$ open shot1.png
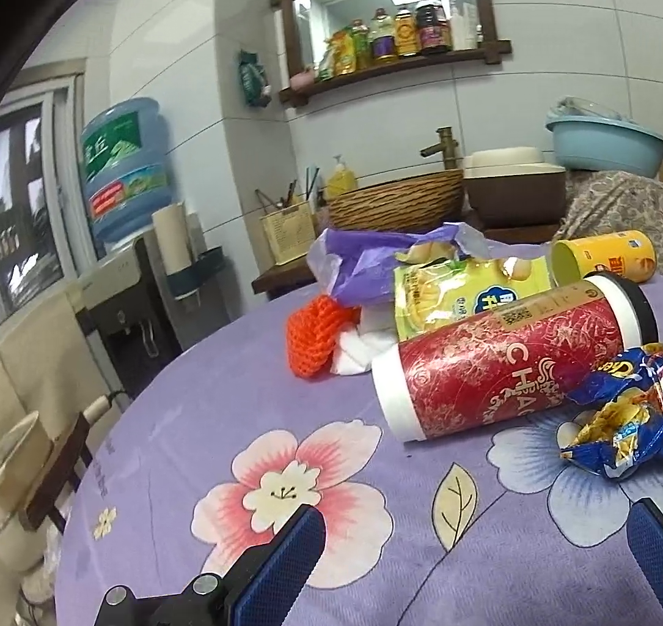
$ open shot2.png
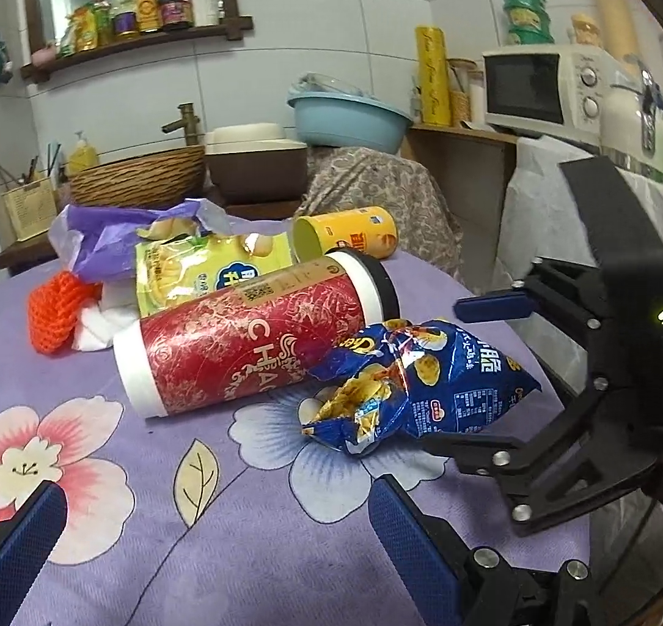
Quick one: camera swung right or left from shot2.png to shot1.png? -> Left.
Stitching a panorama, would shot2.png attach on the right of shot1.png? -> Yes.
